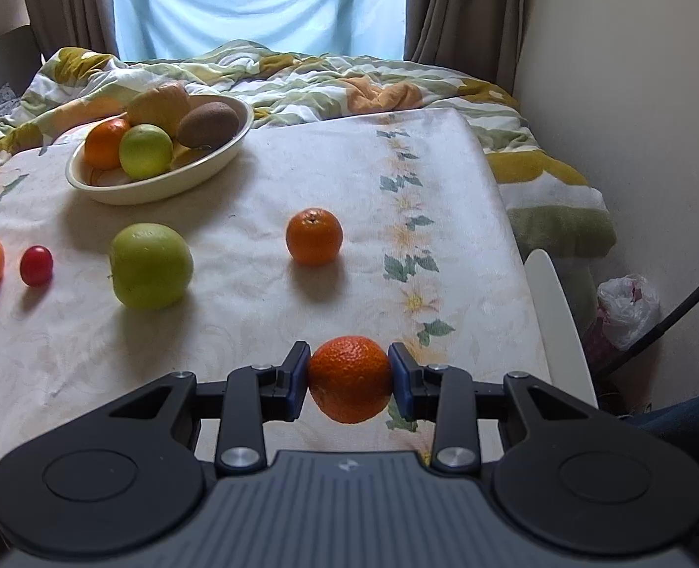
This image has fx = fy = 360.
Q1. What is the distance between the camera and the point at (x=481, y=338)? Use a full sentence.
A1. The distance between the lens and the point at (x=481, y=338) is 202 mm.

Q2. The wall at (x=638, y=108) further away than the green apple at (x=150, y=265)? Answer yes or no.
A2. Yes

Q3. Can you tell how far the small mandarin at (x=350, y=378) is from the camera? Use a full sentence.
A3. The camera sees the small mandarin at (x=350, y=378) at a depth of 115 mm.

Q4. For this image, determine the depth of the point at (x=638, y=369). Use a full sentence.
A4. From the lens, the point at (x=638, y=369) is about 572 mm away.

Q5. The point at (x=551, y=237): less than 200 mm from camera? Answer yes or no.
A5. No

